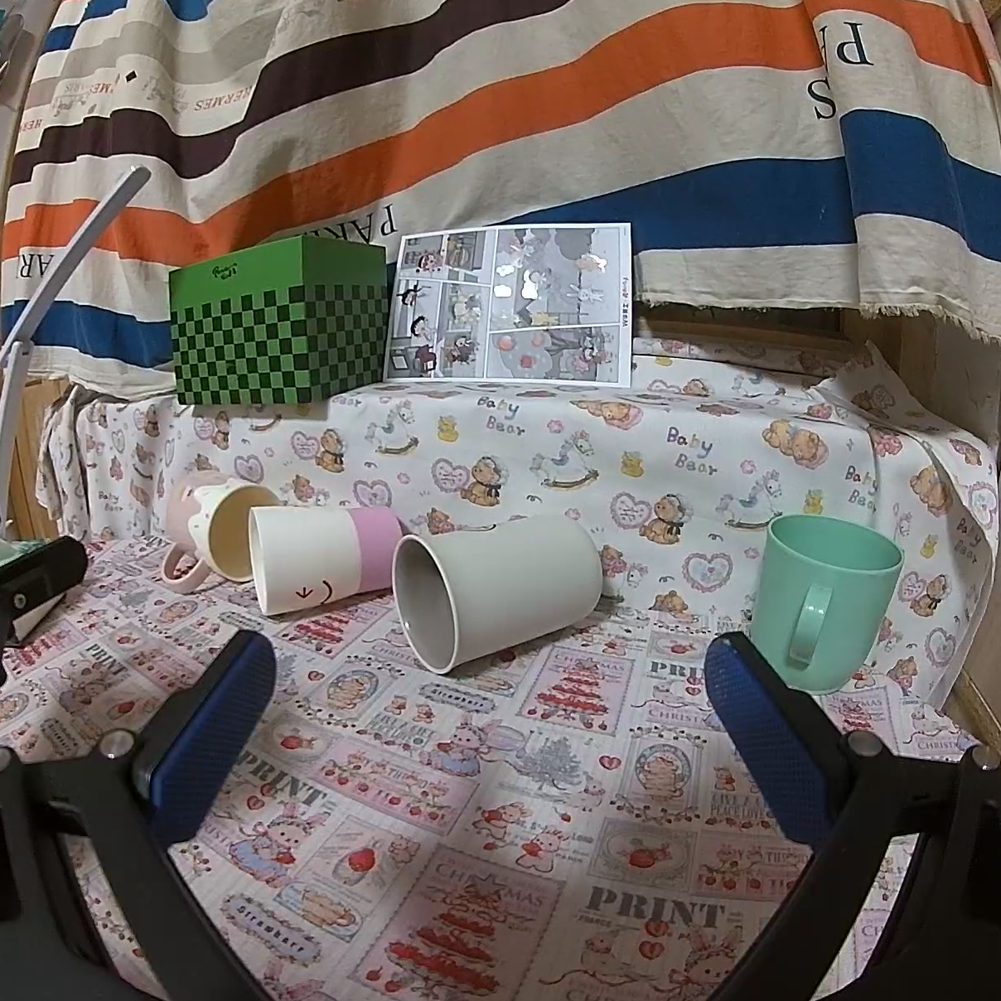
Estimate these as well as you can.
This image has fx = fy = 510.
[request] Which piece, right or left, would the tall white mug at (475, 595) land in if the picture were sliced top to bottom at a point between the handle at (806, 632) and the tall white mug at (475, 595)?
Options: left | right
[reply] left
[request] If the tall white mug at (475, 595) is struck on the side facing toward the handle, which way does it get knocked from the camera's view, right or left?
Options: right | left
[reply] left
